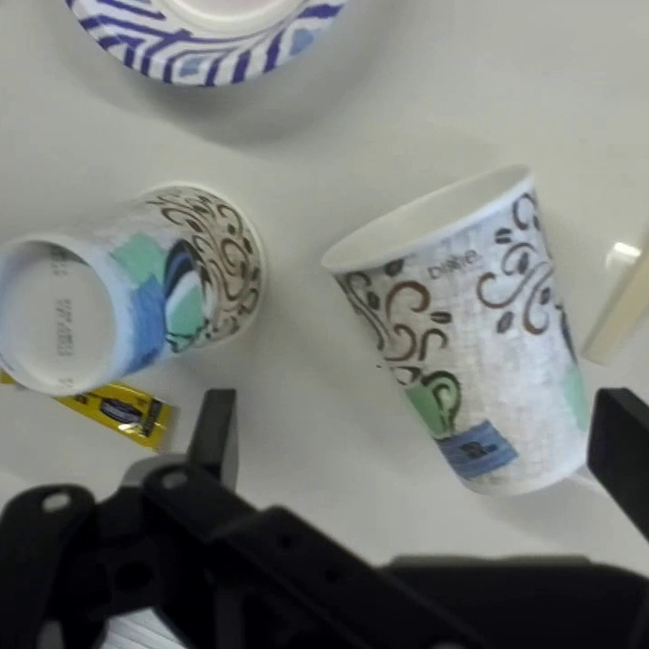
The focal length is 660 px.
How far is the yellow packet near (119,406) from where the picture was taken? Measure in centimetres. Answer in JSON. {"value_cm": 37.2}
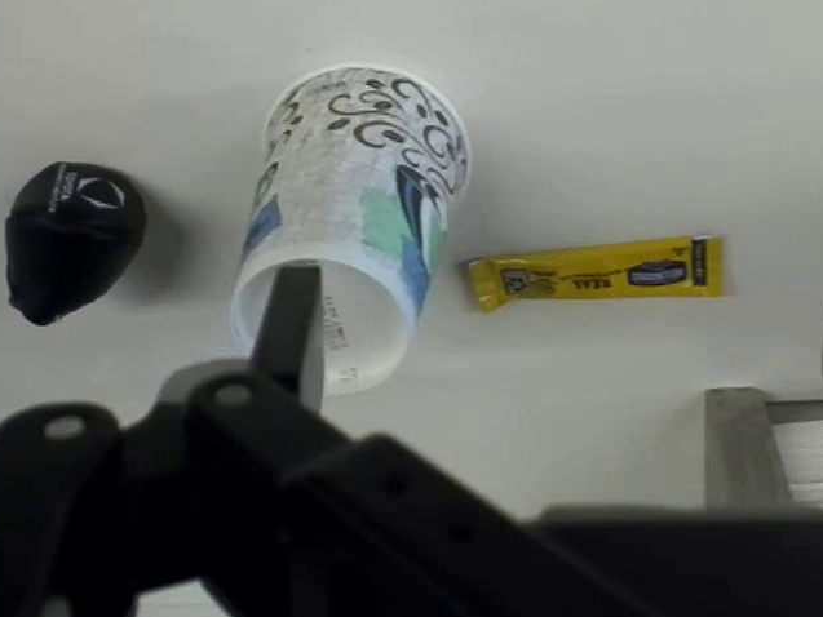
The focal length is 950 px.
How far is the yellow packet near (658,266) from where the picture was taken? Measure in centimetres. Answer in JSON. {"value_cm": 41.2}
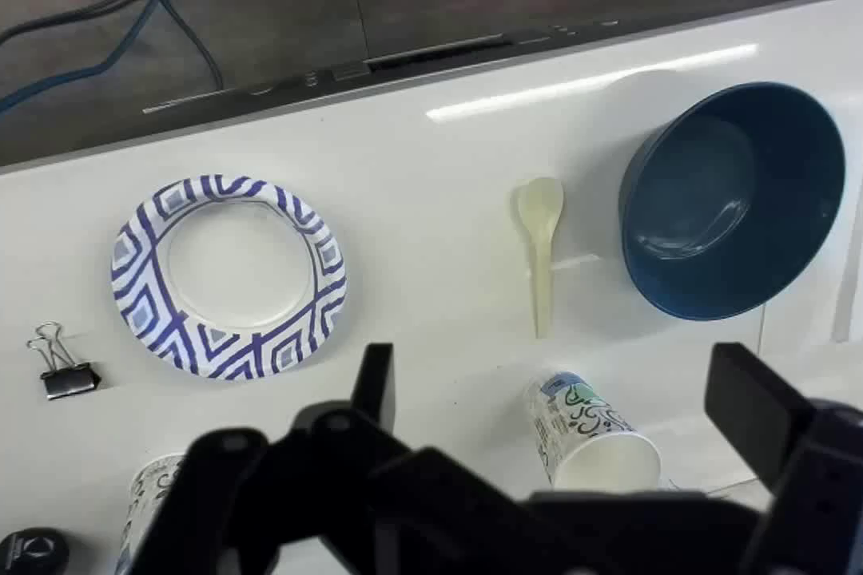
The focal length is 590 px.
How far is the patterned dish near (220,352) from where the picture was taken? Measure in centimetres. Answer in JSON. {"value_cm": 42.8}
